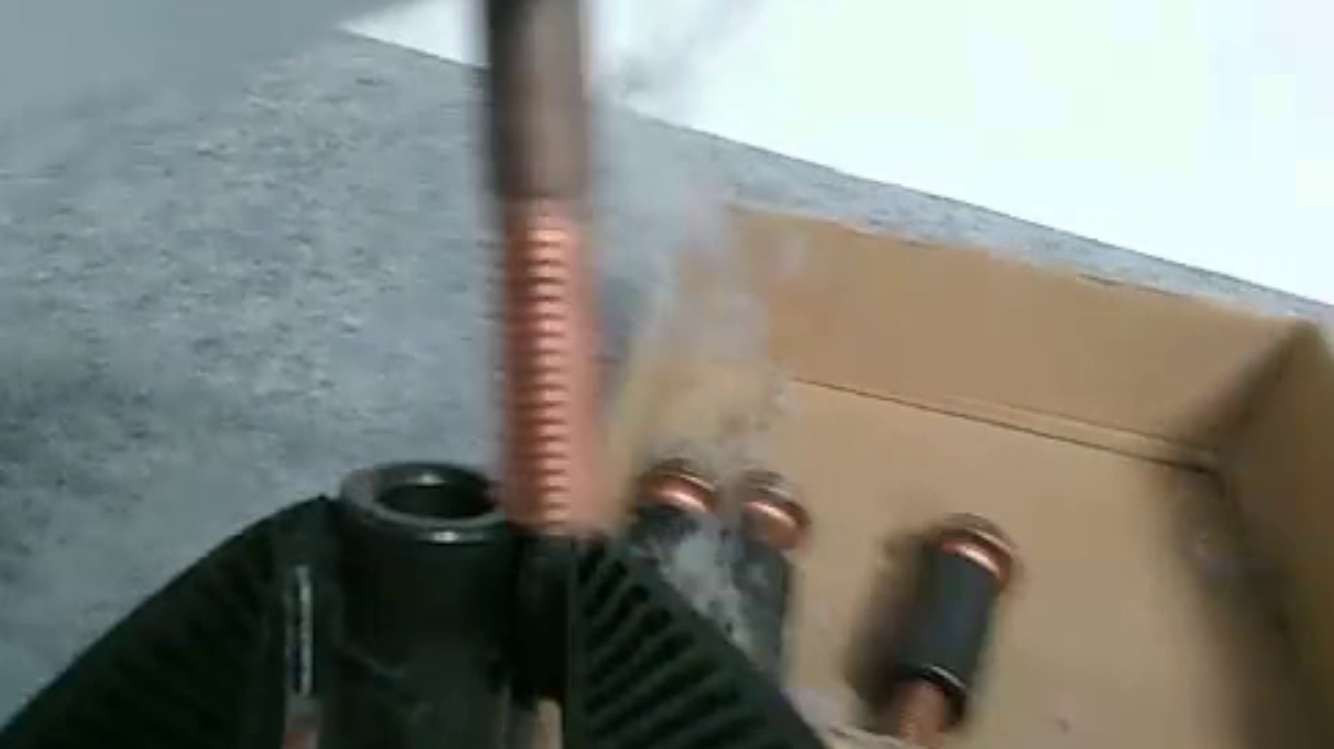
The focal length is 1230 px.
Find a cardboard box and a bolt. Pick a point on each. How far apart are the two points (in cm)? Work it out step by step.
Cardboard box: at (929, 336), depth ~ 31.7 cm
Bolt: at (970, 555), depth ~ 26.0 cm
Difference across the image ~ 4.5 cm
Depth difference = 31.7 - 26.0 = 5.7 cm
Distance = sqrt(difference across the image**2 + depth difference**2) = sqrt(4.5**2 + 5.7**2) = 7.3 cm
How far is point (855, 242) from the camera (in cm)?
30.9
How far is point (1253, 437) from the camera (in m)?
0.30
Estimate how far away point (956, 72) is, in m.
0.42
